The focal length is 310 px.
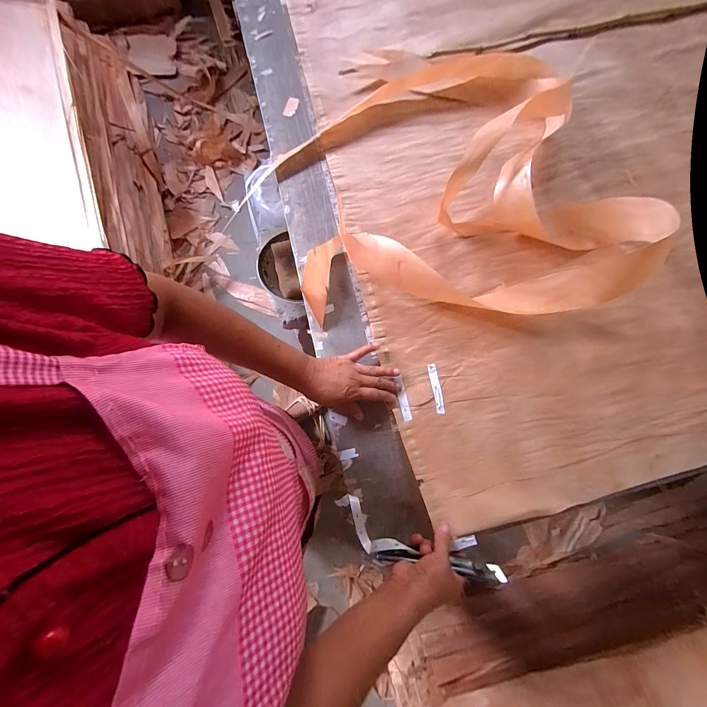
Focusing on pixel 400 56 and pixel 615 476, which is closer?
pixel 615 476

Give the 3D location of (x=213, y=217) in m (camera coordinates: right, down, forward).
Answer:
(-0.676, -0.660, 1.489)

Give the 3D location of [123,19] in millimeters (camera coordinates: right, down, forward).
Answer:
(-1163, -1690, 1557)

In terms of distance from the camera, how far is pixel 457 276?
20.65 inches

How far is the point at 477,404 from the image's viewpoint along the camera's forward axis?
0.49m

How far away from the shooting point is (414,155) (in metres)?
0.57

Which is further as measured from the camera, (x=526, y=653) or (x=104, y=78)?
(x=104, y=78)

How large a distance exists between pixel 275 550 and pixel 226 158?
182.0 cm

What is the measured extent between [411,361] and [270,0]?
0.82m

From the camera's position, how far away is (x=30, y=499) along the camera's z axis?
13.9 centimetres

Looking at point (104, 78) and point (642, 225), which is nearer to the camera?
point (642, 225)

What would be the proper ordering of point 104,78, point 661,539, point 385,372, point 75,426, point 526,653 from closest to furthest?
point 75,426
point 385,372
point 526,653
point 661,539
point 104,78

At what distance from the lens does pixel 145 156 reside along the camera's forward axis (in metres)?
1.35

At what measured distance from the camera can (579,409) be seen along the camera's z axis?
1.624 feet

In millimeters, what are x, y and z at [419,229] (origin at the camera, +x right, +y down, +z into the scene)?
(116, -218, 543)

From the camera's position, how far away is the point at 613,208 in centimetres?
50.5

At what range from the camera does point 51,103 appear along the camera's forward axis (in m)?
1.13

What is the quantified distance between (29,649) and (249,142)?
6.202 ft

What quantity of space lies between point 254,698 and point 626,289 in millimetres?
596

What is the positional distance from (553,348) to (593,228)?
0.23 meters

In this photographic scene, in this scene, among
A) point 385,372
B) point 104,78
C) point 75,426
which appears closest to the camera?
point 75,426

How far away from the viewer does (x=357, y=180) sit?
564mm

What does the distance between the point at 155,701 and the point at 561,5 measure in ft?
3.69
